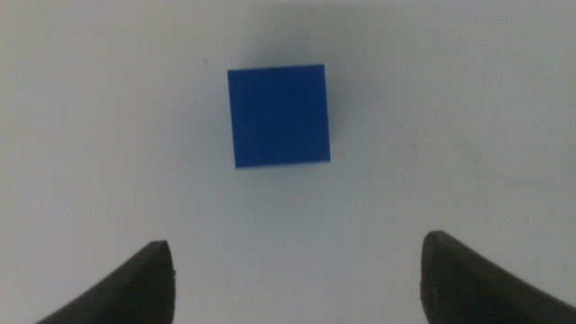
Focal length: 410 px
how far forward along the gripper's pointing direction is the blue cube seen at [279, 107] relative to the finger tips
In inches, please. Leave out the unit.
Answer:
4.1
